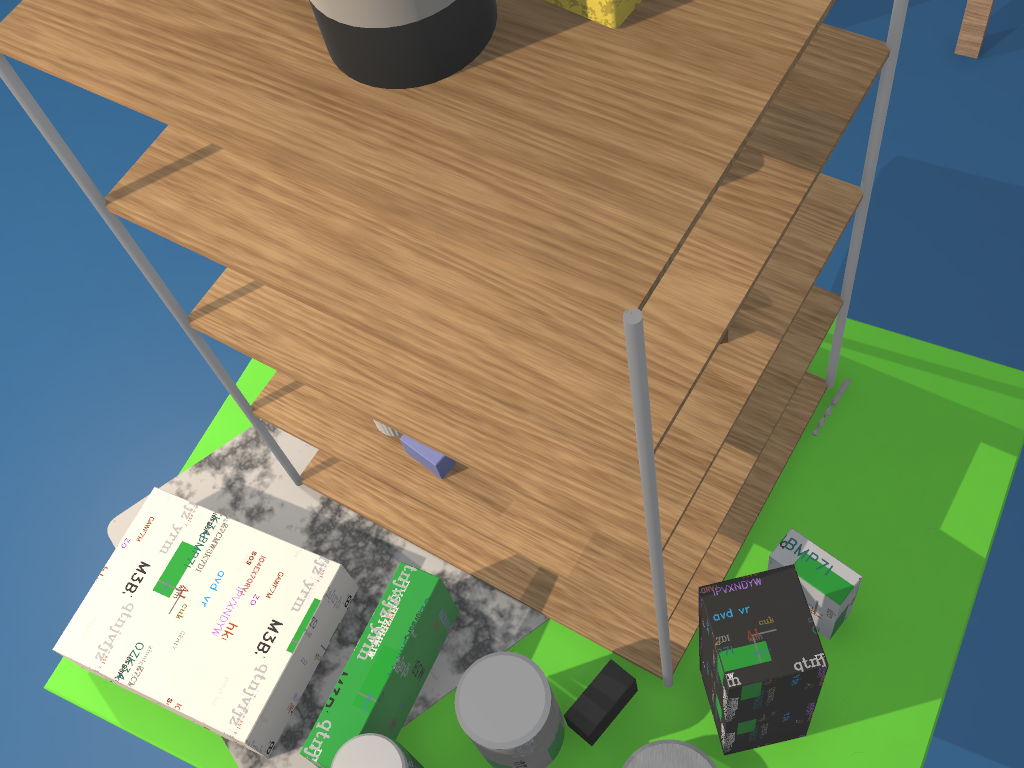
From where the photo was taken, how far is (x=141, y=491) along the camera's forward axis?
2080mm

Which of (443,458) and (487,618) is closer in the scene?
(443,458)

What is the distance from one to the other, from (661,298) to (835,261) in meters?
1.53

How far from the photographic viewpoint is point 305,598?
1.01m

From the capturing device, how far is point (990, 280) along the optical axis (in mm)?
2046

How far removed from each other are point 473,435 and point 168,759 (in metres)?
1.28

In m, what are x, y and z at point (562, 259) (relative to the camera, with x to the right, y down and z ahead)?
(0.022, -0.054, 0.514)

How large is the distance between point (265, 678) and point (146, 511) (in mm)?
202

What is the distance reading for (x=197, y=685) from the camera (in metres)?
0.99

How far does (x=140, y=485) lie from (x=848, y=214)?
1556 millimetres

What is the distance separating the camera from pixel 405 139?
56.0 cm

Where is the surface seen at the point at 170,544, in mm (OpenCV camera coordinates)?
(-303, 142, 1053)

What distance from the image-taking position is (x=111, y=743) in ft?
6.12

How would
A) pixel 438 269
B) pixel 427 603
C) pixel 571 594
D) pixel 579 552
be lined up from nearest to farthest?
pixel 438 269, pixel 579 552, pixel 427 603, pixel 571 594

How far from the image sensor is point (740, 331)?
0.81 m

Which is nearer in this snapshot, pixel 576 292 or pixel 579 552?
pixel 576 292

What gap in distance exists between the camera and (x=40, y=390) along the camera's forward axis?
2215 millimetres
